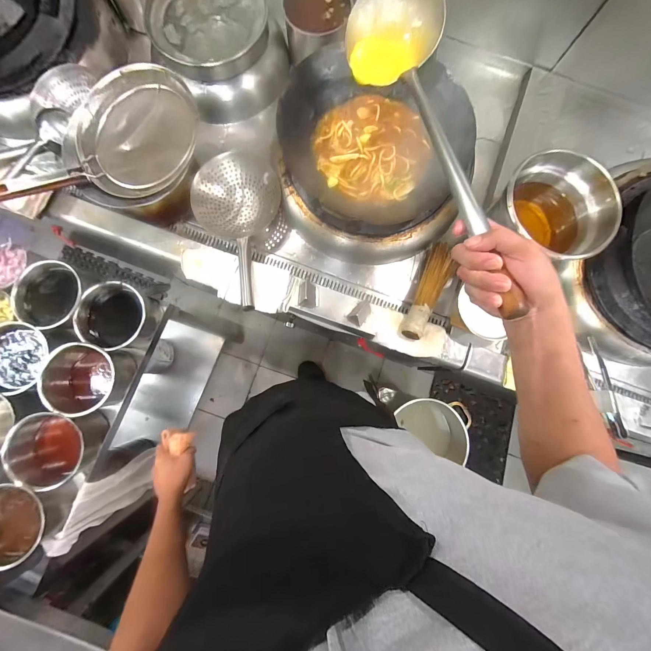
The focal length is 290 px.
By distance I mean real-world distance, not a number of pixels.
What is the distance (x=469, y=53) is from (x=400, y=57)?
81.2cm

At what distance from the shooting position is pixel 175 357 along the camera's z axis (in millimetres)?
1277

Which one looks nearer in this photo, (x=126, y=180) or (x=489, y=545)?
(x=489, y=545)

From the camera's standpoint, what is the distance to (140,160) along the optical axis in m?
0.678

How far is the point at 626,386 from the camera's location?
2.657 ft

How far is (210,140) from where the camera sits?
845 mm

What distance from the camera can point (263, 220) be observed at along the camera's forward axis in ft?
2.714

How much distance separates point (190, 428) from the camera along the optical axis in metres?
1.248

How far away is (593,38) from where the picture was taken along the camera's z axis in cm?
75.1

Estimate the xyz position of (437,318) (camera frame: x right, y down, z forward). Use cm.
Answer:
(31.6, -2.0, 82.9)

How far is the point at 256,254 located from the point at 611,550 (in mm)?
832

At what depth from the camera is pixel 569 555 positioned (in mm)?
165

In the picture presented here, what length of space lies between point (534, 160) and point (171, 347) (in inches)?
52.97

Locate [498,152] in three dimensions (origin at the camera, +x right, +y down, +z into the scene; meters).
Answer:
(0.514, -0.514, 0.874)

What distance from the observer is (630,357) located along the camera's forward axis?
780 mm

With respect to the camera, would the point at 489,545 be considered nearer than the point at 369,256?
Yes

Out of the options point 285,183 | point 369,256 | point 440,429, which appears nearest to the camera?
point 285,183

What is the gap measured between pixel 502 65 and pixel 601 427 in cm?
113.1

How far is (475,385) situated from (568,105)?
1.114 m

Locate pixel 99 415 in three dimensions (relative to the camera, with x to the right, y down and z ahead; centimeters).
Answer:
(-53.9, 21.4, 70.1)

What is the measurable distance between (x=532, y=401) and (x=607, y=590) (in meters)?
0.237

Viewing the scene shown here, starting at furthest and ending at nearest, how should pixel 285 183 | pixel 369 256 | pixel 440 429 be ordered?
pixel 440 429
pixel 369 256
pixel 285 183

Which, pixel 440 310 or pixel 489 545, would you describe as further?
pixel 440 310
